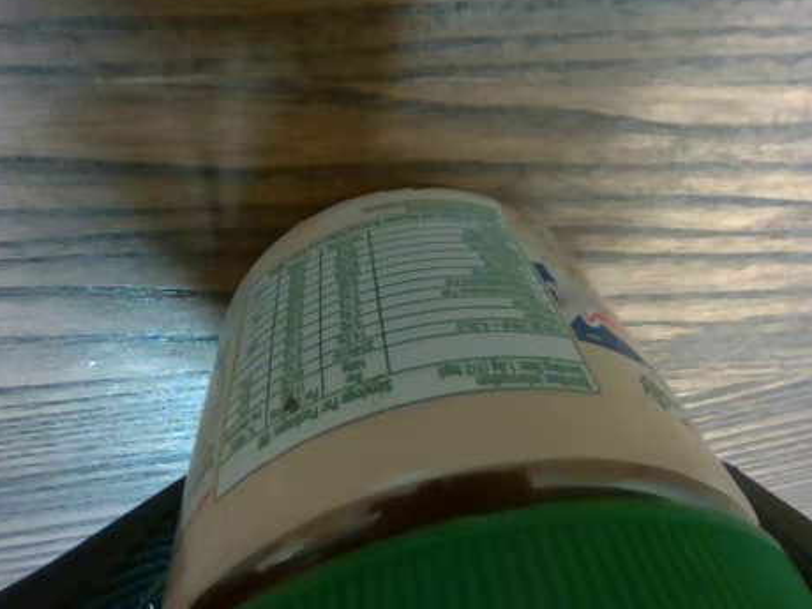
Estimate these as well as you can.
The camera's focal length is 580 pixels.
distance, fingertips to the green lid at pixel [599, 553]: 4.9 centimeters
